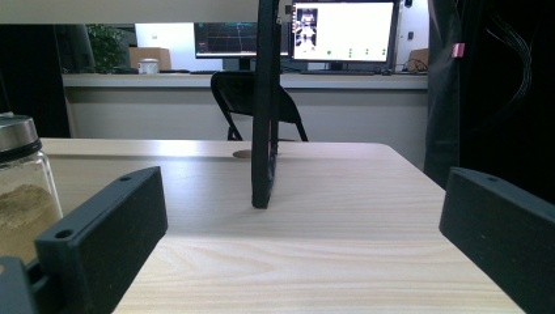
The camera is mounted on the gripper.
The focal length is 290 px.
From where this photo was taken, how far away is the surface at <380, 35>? roughly 173 cm
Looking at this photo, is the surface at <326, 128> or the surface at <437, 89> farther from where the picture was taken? the surface at <326, 128>
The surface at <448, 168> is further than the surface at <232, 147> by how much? roughly 73 cm
